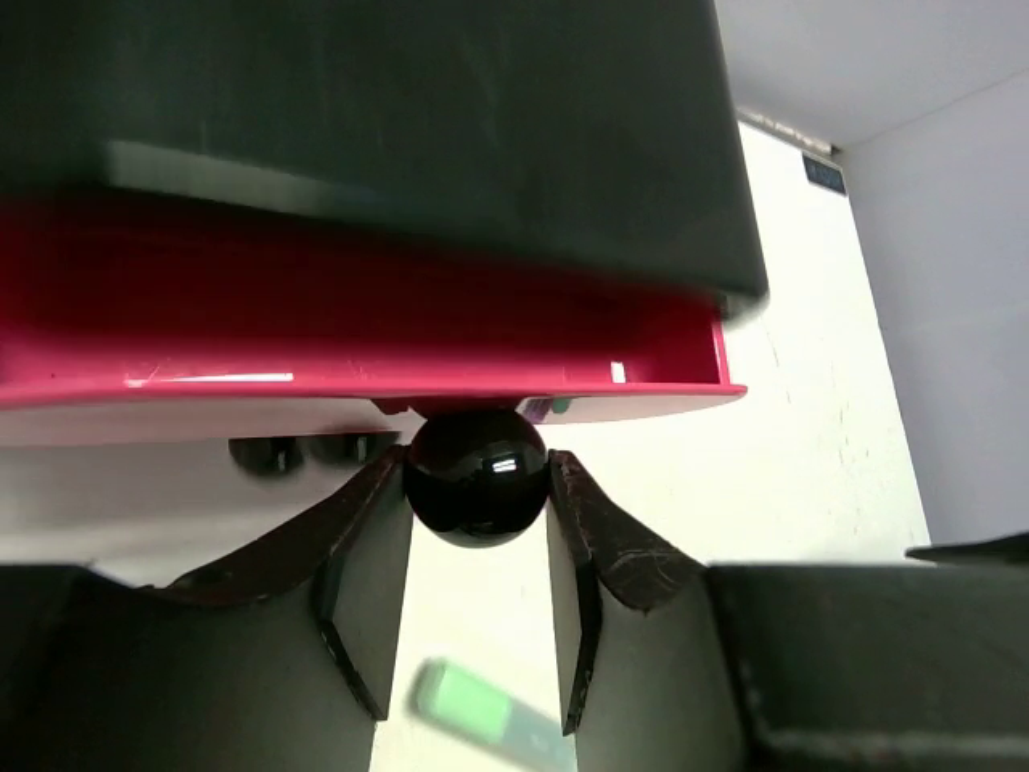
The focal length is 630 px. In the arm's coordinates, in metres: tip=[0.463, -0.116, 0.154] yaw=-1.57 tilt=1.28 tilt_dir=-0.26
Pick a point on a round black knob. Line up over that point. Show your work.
Round black knob: at (476, 483)
Where the gripper would land: (479, 463)
Gap right in the picture ~ -0.017 m
Gap up in the picture ~ -0.009 m
Picture right, in the arm's axes = (cos(yaw), sin(yaw)) = (cos(-1.57), sin(-1.57)) = (0.001, -1.000)
Picture up, in the arm's axes = (-sin(yaw), cos(yaw)) = (1.000, 0.001)
Move = gap right * picture right + gap up * picture up = -0.017 * (0.001, -1.000) + (-0.009) * (1.000, 0.001) = (-0.009, 0.017) m
Goal = tip + move = (0.463, -0.116) + (-0.009, 0.017) = (0.454, -0.099) m
Length of the move = sqrt((-0.009)**2 + 0.017**2) = 0.019 m
Lined up before moving (within 0.02 m)? 0.019 < 0.02, so yes
